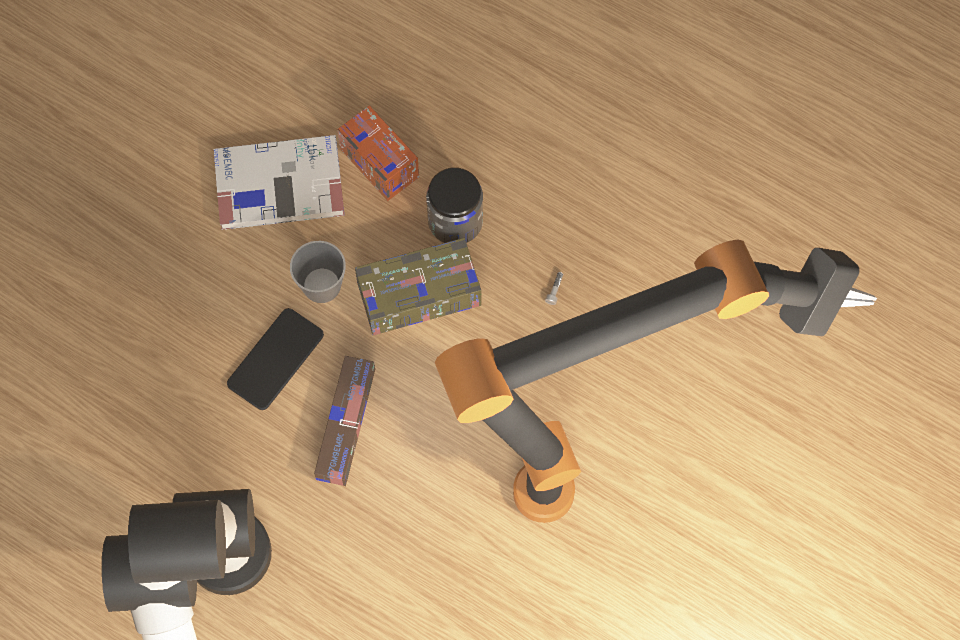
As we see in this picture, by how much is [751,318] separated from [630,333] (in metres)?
0.686

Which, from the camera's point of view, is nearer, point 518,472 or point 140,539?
point 140,539

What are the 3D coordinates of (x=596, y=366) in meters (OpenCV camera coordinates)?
(0.182, 0.072, 2.859)

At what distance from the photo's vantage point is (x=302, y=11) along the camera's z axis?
3088mm

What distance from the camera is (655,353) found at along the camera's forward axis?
9.406 feet

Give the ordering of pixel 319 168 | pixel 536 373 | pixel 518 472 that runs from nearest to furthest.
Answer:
pixel 536 373, pixel 518 472, pixel 319 168

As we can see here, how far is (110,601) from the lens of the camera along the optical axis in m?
2.290

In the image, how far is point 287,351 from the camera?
2.860m

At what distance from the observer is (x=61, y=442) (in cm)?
281.6

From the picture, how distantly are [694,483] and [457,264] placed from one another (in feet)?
1.628

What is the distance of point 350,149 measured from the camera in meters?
2.941

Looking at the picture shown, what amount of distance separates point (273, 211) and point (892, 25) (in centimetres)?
108.1

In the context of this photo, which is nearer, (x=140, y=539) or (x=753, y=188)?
(x=140, y=539)

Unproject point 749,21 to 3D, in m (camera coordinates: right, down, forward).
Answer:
(0.453, -0.501, 3.080)

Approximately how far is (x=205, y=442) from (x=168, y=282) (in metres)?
0.275

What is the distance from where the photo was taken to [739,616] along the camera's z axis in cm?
271.8

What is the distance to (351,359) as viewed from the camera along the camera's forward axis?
2824 millimetres

